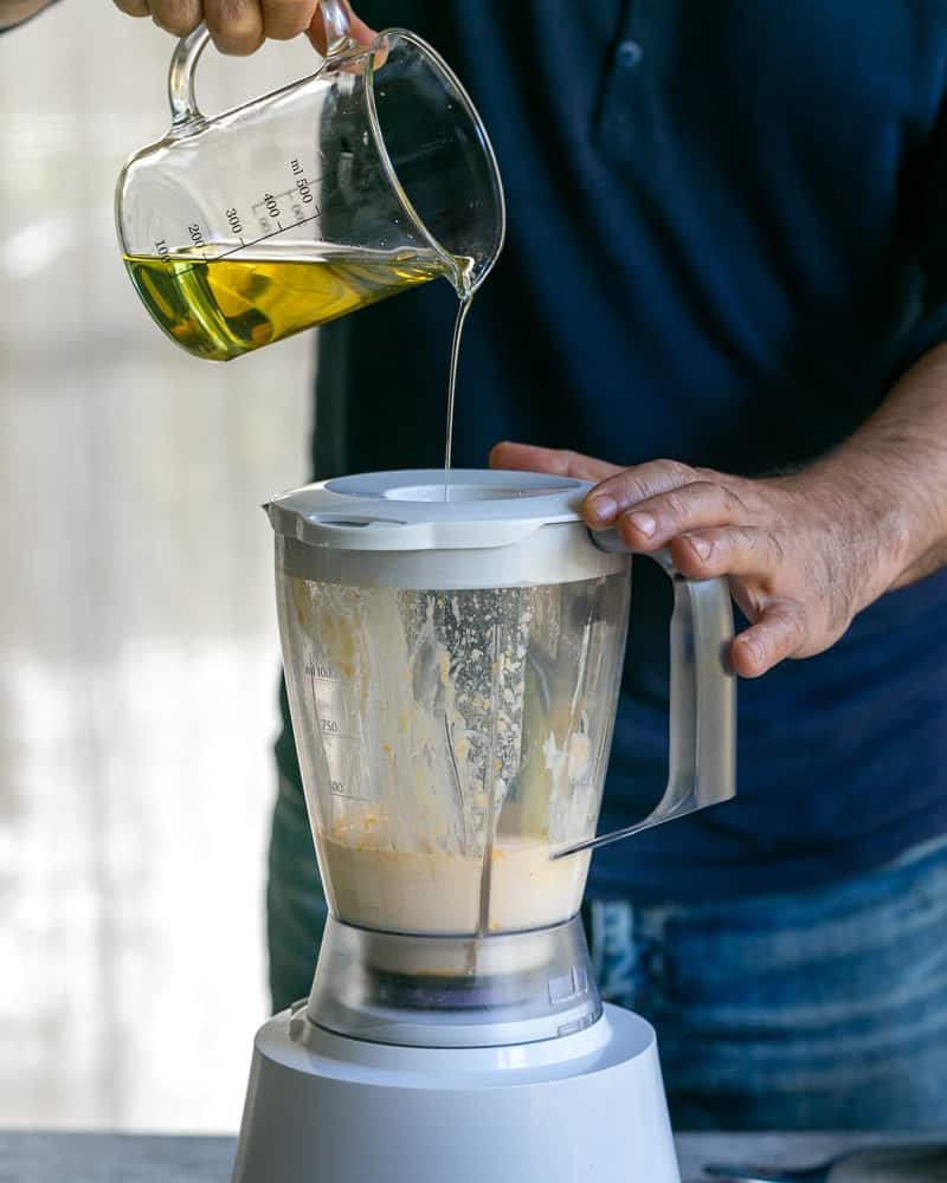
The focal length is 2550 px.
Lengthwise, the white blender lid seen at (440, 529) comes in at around 13.0 cm.
